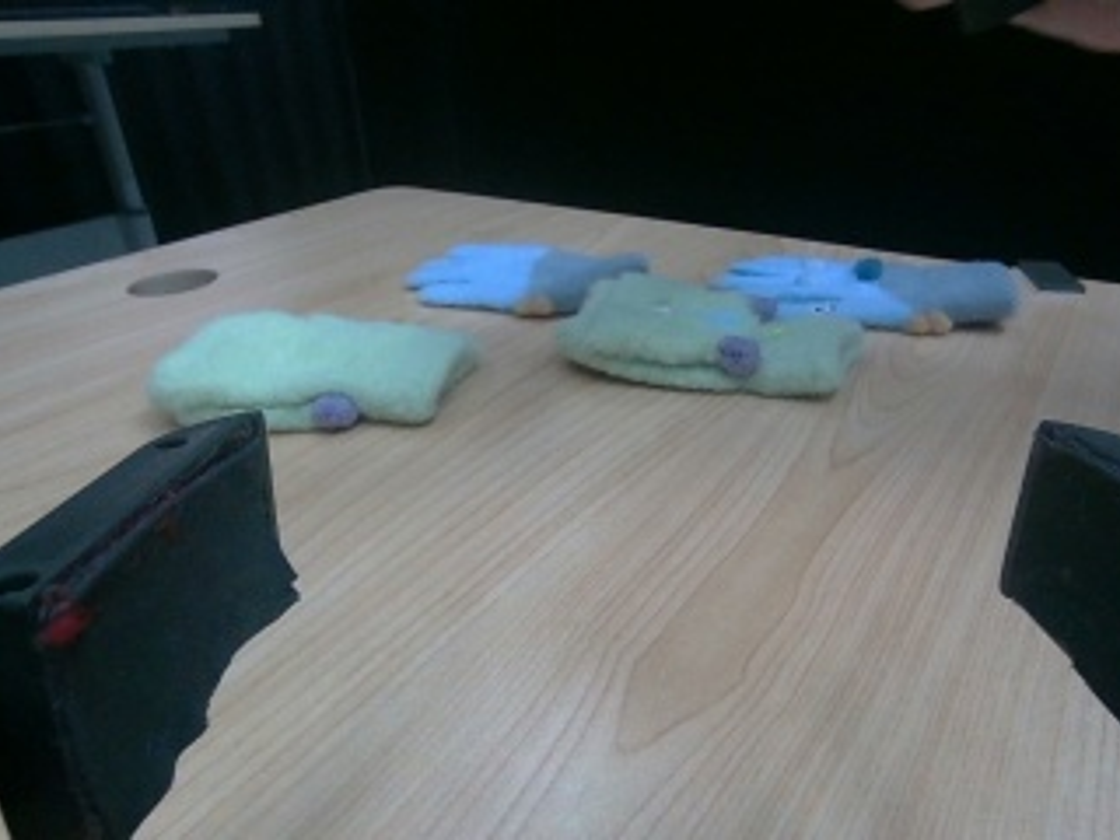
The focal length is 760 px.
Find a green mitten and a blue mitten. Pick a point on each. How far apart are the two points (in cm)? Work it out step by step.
Green mitten: at (327, 372), depth: about 27.9 cm
Blue mitten: at (523, 278), depth: about 39.2 cm
Difference in the image plane: about 8.6 cm
Depth difference = 39.2 - 27.9 = 11.3 cm
Straight-line distance = sqrt(difference in the image plane^2 + depth difference^2) = sqrt(8.6^2 + 11.3^2) = 14.2 cm
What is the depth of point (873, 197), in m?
0.62
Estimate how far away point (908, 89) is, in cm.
57.4
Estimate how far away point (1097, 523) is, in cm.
7.7
